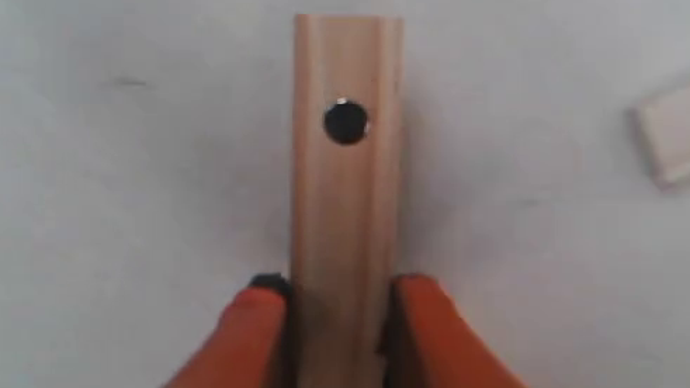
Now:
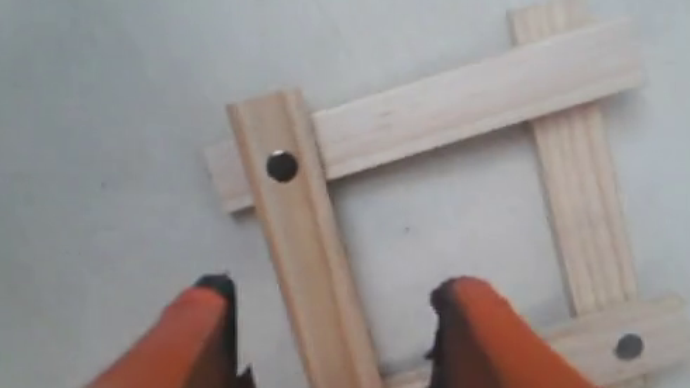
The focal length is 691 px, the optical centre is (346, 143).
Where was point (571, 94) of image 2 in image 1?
out of view
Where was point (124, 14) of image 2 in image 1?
[554, 1]
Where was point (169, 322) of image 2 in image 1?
on the gripper
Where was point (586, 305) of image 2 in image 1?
out of view
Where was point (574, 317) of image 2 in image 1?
out of view
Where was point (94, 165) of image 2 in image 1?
[534, 184]
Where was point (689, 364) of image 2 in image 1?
out of view
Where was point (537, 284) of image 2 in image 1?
out of view
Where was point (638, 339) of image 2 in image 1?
out of view
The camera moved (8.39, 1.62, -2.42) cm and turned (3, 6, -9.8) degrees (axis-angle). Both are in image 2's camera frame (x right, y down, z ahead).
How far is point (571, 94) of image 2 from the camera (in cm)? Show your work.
In image 1: out of view, so can't triangulate
Estimated depth ≈ 16.6 cm
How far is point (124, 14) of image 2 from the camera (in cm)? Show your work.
In image 1: (554, 1)
Lens distortion: small
Without the rotation = (554, 1) rotated by (-3, -6, 9.8) degrees = (493, 71)
Shift in x = 493 − 124 = 369 px
Pixels from centre = 493 − 346 = 147 px
Depth = (focal length × move right − pixels from centre × move ahead) / shift = (691 × 8.39 − 147 × (-2.42)) / 369 = (5797.49 − (-355.74)) / 369 = 6153.23 / 369 = 16.7 cm
